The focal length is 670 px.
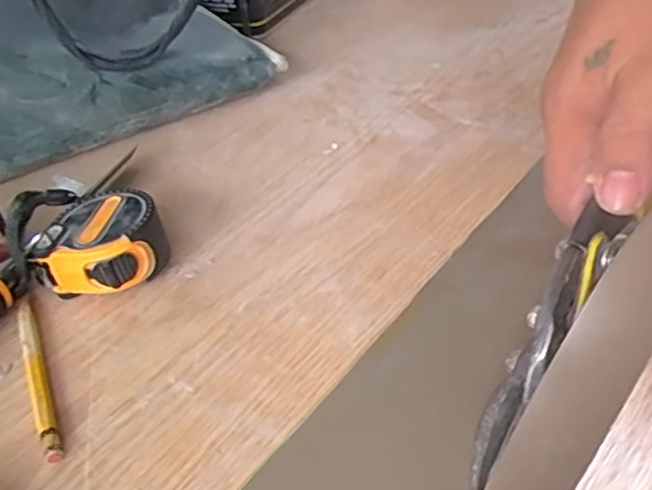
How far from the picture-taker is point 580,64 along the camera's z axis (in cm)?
28.7

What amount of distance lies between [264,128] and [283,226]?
12.3 centimetres

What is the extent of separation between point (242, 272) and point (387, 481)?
0.491 ft

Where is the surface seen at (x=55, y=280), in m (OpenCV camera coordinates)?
(-0.144, 0.019, 0.355)

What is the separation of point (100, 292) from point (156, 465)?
0.369 ft

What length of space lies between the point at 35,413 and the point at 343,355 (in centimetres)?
14.1

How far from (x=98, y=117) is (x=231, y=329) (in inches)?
8.24

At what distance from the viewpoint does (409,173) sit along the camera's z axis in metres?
0.44

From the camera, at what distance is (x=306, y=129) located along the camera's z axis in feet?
1.61

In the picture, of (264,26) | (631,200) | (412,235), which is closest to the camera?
(631,200)

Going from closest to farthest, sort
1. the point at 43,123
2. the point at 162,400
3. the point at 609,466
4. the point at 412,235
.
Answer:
the point at 609,466
the point at 162,400
the point at 412,235
the point at 43,123

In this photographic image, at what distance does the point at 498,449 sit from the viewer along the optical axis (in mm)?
258

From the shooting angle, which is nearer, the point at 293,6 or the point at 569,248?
the point at 569,248

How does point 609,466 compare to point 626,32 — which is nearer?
point 609,466

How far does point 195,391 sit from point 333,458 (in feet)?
0.24

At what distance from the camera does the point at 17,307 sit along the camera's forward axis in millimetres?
354

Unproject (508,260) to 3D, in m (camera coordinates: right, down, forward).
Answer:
(0.096, 0.008, 0.356)

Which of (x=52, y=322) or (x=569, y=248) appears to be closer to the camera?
(x=569, y=248)

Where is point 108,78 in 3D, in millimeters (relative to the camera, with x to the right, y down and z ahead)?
(-146, -112, 449)

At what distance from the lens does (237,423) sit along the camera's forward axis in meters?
0.29

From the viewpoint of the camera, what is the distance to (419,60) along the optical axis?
56.5 cm

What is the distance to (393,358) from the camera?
12.39 inches

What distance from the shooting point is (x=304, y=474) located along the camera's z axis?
272mm
